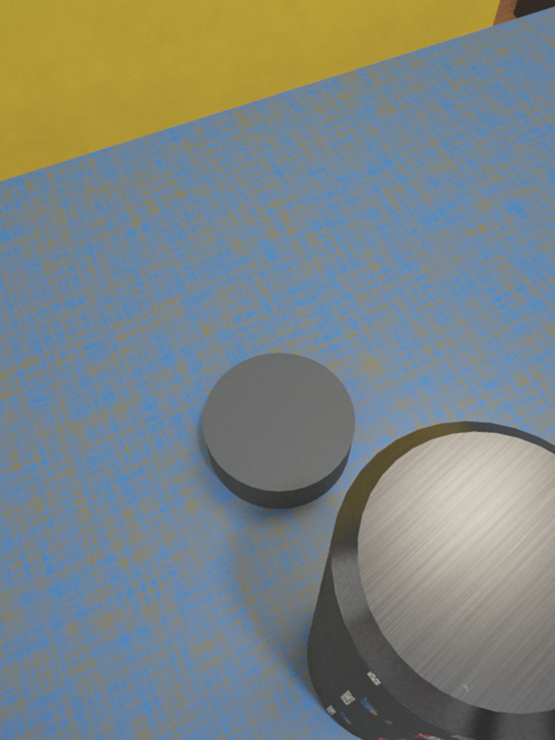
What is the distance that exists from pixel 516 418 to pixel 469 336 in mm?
41

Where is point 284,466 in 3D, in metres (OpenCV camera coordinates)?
(0.002, 0.034, 0.237)

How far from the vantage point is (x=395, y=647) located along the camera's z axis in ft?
0.334

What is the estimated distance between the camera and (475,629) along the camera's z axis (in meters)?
0.103

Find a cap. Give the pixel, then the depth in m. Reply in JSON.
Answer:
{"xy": [279, 430], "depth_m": 0.244}

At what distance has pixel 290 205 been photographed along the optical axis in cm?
32.5

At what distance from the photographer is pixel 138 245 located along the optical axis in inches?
12.35

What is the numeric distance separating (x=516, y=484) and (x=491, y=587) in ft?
0.061

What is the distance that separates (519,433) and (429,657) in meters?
0.043

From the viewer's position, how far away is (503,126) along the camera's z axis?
352 mm

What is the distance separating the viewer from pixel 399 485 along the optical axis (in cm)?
11.5

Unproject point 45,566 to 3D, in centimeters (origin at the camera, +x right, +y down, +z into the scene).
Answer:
(-8.4, 7.1, 24.1)

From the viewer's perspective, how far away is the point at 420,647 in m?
0.102

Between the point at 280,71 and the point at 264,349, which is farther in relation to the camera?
the point at 280,71

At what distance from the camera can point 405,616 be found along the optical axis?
104 millimetres

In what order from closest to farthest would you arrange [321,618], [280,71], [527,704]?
1. [527,704]
2. [321,618]
3. [280,71]

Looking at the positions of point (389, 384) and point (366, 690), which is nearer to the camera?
point (366, 690)

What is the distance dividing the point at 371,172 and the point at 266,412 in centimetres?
15.4
